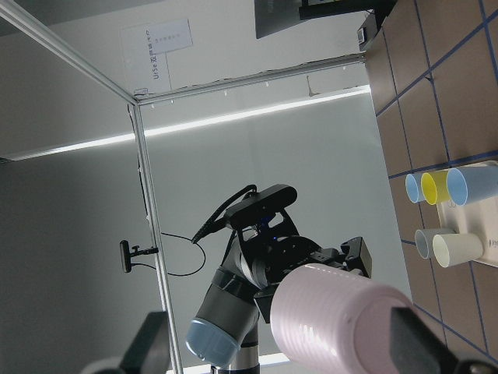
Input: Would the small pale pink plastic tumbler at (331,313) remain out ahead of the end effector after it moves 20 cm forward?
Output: no
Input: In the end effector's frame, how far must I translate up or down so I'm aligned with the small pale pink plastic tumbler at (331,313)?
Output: down 3.0 cm
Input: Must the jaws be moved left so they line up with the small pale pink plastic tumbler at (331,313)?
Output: no
